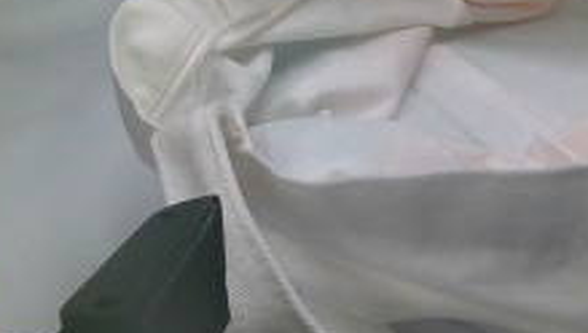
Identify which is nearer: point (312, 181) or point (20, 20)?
point (312, 181)

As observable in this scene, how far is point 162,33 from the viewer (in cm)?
22.8

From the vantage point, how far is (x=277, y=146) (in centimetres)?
23.5

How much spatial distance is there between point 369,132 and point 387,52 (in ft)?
0.270

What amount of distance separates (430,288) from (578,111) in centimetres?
14.9

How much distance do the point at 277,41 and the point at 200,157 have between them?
0.178 metres

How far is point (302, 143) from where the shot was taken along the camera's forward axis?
0.233 m

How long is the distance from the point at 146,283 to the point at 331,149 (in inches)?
6.23

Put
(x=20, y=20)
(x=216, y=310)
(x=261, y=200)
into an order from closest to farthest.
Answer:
(x=216, y=310)
(x=261, y=200)
(x=20, y=20)

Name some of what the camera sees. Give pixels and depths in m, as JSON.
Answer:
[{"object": "strap", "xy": [285, 318], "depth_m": 0.096}]

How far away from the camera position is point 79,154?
1.012ft

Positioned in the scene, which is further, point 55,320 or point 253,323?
point 55,320

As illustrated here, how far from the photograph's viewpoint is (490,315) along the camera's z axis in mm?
154

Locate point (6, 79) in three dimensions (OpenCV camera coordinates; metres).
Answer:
(-0.176, -0.053, 0.388)

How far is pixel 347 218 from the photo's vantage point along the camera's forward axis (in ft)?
0.495

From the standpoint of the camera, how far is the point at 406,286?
162mm

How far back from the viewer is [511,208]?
13.6 cm

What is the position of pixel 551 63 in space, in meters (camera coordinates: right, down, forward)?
(0.134, -0.054, 0.292)
